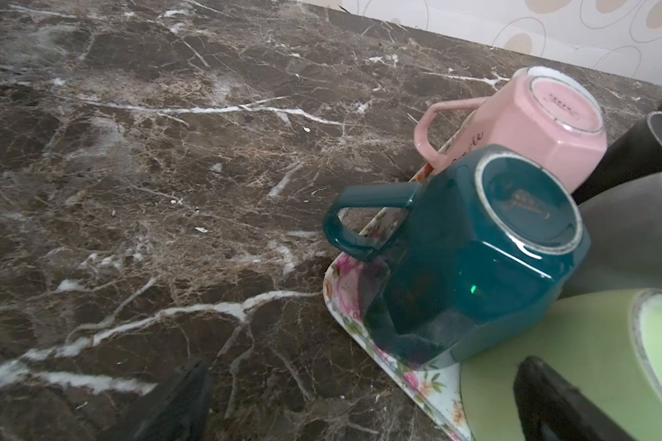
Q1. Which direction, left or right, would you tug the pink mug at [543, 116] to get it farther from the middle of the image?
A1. right

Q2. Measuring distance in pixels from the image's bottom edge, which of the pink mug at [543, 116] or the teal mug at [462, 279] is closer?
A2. the teal mug

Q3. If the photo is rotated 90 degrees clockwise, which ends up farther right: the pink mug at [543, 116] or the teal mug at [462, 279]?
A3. the pink mug

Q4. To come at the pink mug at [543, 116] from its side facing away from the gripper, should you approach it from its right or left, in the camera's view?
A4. right

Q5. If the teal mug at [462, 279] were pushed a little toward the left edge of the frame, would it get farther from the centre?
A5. no

